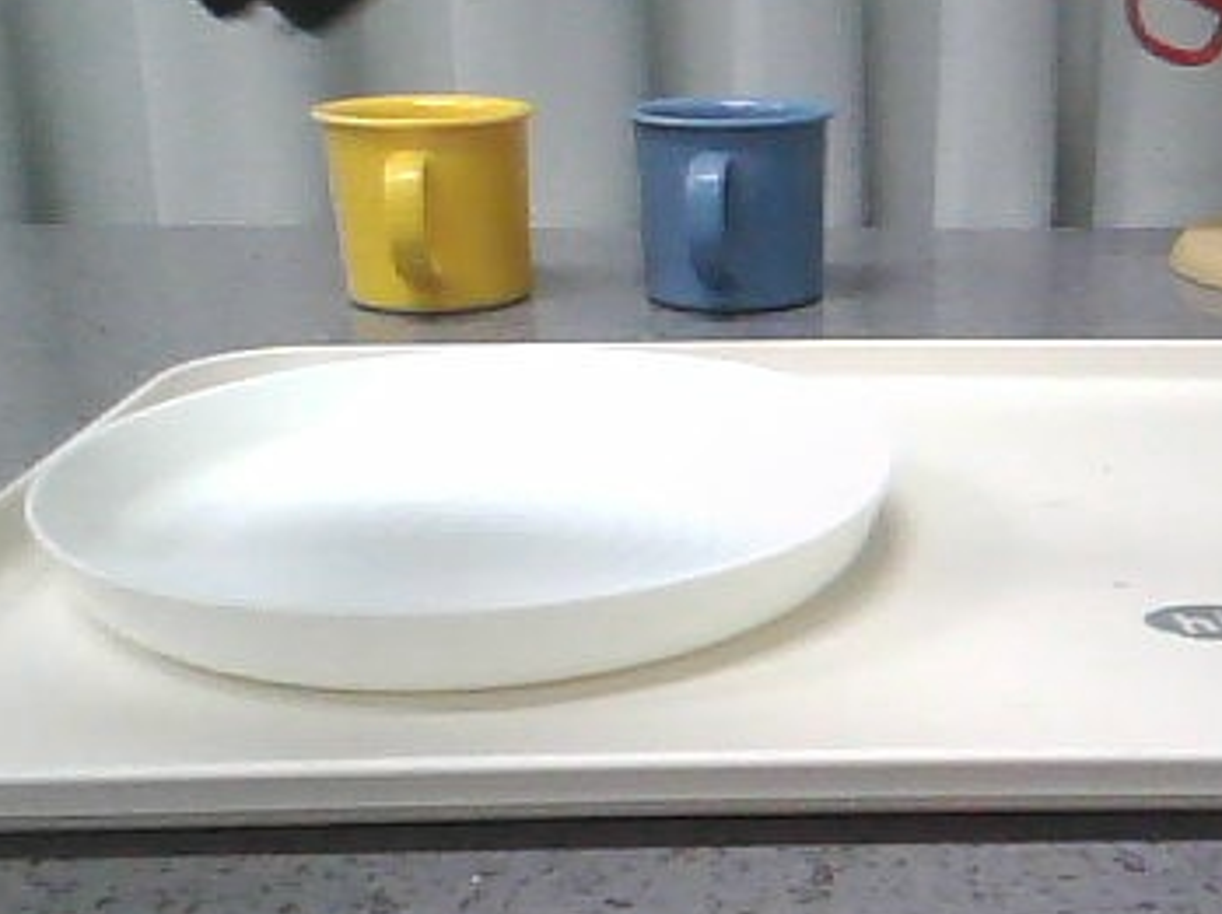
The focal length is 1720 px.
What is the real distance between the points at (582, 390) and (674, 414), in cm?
2.7
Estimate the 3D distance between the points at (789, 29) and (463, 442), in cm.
36.6
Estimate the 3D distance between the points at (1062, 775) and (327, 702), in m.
0.135
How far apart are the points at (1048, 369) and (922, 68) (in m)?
0.355
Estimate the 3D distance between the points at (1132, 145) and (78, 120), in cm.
50.0
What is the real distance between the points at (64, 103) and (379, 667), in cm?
65.4
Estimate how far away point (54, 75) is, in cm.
81.5
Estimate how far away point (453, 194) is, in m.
0.594
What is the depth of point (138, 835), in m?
0.271
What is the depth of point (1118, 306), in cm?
80.9
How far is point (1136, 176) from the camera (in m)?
0.780
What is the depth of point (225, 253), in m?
0.778
